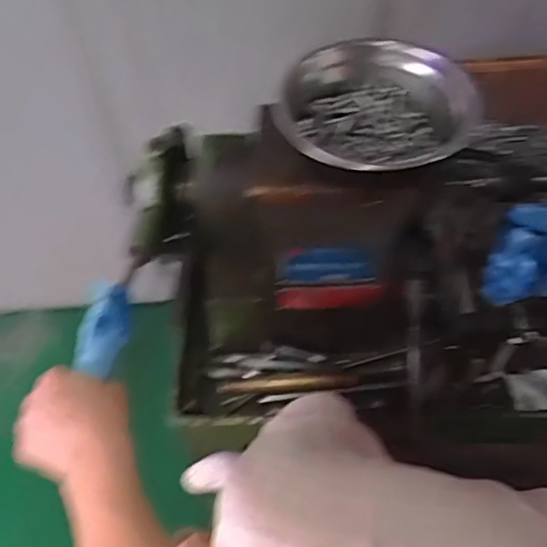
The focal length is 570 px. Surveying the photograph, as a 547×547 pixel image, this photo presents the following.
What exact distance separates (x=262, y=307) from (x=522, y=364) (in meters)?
0.329

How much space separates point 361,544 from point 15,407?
4.194 ft

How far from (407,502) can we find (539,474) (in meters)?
0.548

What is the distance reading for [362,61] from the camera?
1.786 ft

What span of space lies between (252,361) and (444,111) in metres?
0.366

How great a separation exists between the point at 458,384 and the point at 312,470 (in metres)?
0.337

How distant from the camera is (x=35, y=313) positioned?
4.841ft

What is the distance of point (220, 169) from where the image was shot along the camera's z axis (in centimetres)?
57.4

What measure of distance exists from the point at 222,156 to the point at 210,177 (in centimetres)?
2.7

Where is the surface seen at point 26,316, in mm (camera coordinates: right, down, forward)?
(-643, 113, 1481)

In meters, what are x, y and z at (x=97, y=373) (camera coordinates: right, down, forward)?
(-0.147, 0.084, 0.475)

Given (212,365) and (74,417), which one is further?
(212,365)

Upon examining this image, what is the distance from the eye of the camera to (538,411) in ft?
2.176

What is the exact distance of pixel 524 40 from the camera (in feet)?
2.731

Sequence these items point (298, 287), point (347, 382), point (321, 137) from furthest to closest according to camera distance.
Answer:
1. point (347, 382)
2. point (298, 287)
3. point (321, 137)

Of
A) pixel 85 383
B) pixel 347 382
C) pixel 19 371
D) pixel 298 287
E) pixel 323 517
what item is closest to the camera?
pixel 323 517

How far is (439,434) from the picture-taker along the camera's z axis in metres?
0.666

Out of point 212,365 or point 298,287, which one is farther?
point 212,365

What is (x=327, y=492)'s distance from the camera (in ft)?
1.327

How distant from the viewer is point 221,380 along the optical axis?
0.713m

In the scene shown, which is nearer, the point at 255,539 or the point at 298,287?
the point at 255,539

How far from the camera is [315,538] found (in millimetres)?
391

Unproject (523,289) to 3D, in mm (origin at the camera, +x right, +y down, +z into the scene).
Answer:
(221, 14, 502)
